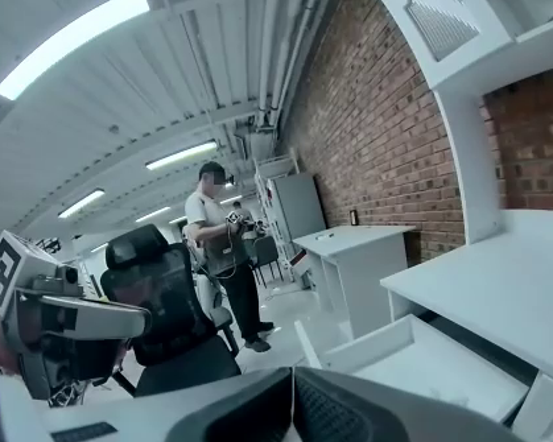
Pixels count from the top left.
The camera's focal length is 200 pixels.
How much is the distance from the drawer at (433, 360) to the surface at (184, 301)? 1.114 m
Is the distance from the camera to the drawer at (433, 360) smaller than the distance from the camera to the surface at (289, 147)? Yes
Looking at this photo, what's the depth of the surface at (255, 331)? 1.634 m
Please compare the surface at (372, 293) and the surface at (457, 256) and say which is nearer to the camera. The surface at (457, 256)
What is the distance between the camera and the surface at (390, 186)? 1.265 m
